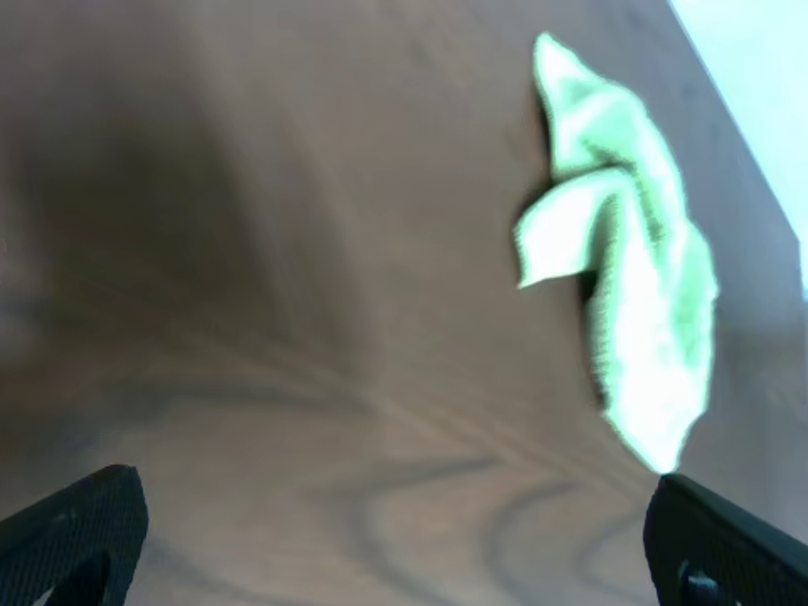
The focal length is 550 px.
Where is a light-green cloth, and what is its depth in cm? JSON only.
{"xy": [606, 224], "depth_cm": 35.7}
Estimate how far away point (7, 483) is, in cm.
14.4
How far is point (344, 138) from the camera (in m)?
0.24
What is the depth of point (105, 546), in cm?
8.4
